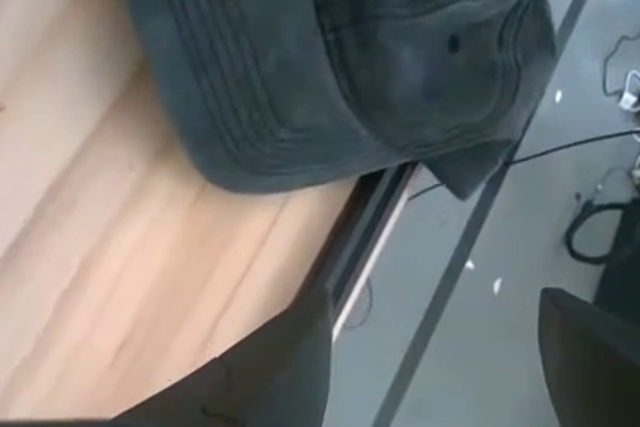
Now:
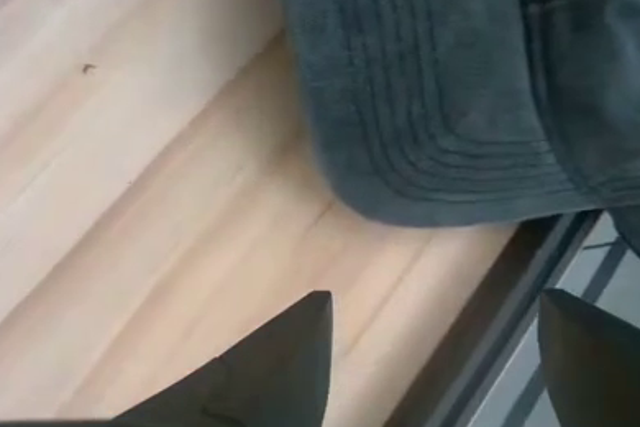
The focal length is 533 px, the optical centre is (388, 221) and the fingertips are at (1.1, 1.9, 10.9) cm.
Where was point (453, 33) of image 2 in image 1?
[273, 59]
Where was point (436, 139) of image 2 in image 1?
[274, 132]
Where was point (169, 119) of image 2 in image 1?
[71, 138]
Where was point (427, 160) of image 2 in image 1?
[270, 147]
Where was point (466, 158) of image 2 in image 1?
[300, 141]
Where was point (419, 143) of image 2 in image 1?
[262, 137]
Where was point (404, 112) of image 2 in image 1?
[246, 118]
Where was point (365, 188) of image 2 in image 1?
[227, 173]
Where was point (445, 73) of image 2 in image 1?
[272, 87]
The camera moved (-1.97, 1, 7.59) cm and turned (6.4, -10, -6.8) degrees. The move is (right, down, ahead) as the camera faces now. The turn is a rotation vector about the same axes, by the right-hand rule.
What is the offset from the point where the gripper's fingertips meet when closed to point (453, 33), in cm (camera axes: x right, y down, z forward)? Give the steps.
In image 1: (273, 59)
Lens distortion: small
With the camera's turn undone = (273, 59) rotated by (-6.4, 10, 6.8) degrees = (385, 118)
Parallax in y = 118 - 33 = 85 px
Pixels from centre = 118 - 221 = -103 px
Depth = (focal length × move down - pixels from centre × move ahead) / parallax = (533 × 1 - (-103) × 7.59) / 85 = (533 - (-781.77)) / 85 = 1314.77 / 85 = 15.5 cm
Right of the camera = (x - centre x) × depth / focal length = (453 - 388) × 15.5 / 533 = 1.9 cm
Down from the camera = (y - centre y) × depth / focal length = (33 - 221) × 15.5 / 533 = -5.5 cm
Offset = (right, down, depth) - fingertips = (1.9, -5.5, 15.5) - (1.1, 1.9, 10.9) = (0.8, -7.4, 4.6) cm
Between the fingers? no
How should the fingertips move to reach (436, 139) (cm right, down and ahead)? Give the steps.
In image 1: (274, 132)
Lens distortion: small
With the camera's turn undone = (274, 132) rotated by (-6.4, 10, 6.8) degrees = (377, 187)
Parallax in x = 377 - 436 = -59 px
Pixels from centre = 377 - 388 = -11 px
Depth = (focal length × move right - pixels from centre × move ahead) / parallax = (533 × (-1.97) - (-11) × 7.59) / (-59) = (-1050.01 - (-83.49)) / (-59) = -966.52 / (-59) = 16.4 cm
Right of the camera = (x - centre x) × depth / focal length = (436 - 388) × 16.4 / 533 = 1.5 cm
Down from the camera = (y - centre y) × depth / focal length = (139 - 221) × 16.4 / 533 = -2.5 cm
Offset = (right, down, depth) - fingertips = (1.5, -2.5, 16.4) - (1.1, 1.9, 10.9) = (0.4, -4.4, 5.5) cm
Between the fingers? no
